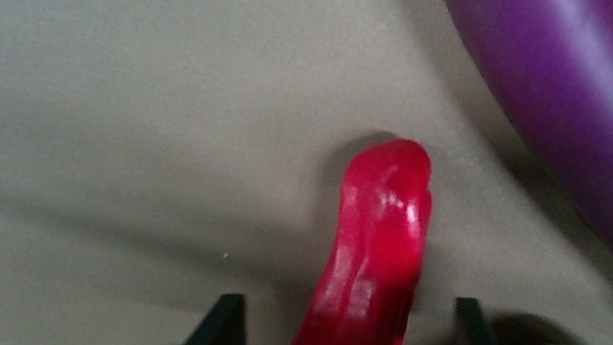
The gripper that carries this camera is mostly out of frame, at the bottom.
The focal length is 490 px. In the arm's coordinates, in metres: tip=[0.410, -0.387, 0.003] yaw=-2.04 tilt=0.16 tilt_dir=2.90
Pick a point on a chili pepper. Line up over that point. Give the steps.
Chili pepper: pixel (358, 323)
Spot straight below the gripper: (349, 337)
Offset right in the image ≈ 0.003 m
Offset up in the image ≈ 0.019 m
Image right, in the arm's axes = (cos(yaw), sin(yaw)) = (cos(-2.04), sin(-2.04)) = (-0.452, -0.892)
Image up, in the arm's axes = (-sin(yaw), cos(yaw)) = (0.892, -0.452)
Move = offset right × image right + offset up × image up = 0.003 × (-0.452, -0.892) + 0.019 × (0.892, -0.452) = (0.016, -0.011) m
New position = tip + move = (0.410, -0.387) + (0.016, -0.011) = (0.426, -0.398) m
Distance to move = √(0.016² + (-0.011)²) = 0.019 m
Already lined up (within 0.02 m)? 0.019 < 0.02, so yes
